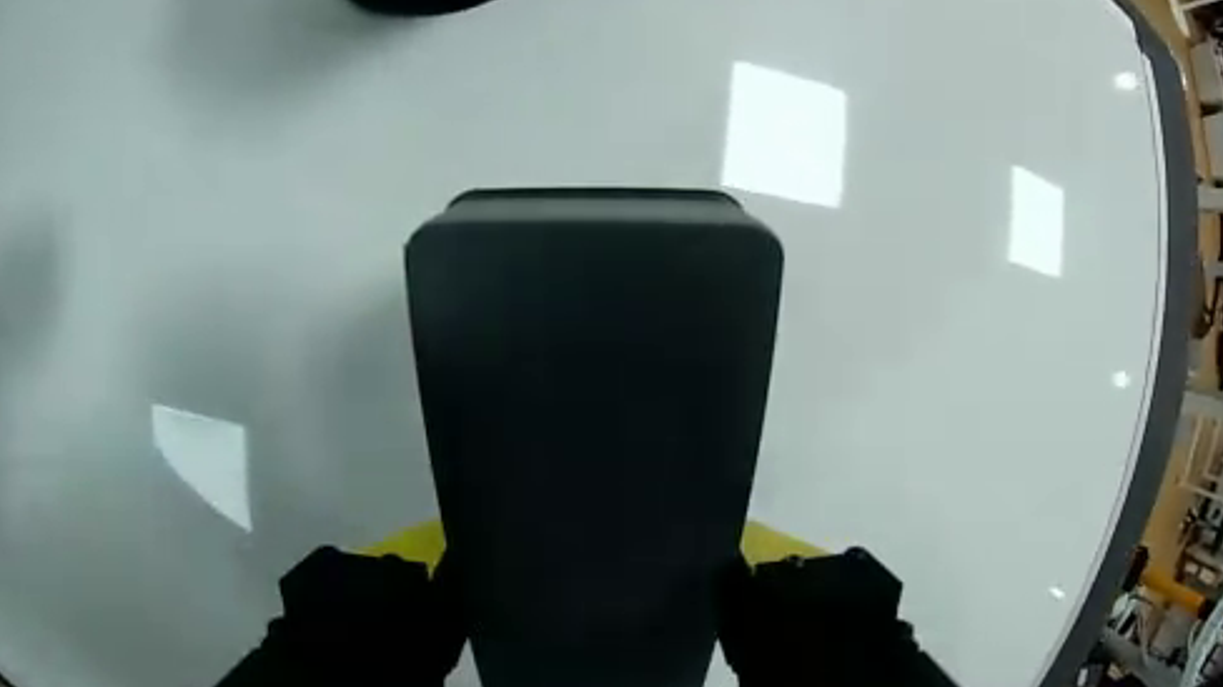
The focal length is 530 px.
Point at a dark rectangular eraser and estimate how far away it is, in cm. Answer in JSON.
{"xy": [595, 445], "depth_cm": 7.4}
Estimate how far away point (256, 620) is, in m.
0.148
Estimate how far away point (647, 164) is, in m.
0.145
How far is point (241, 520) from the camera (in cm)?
14.4
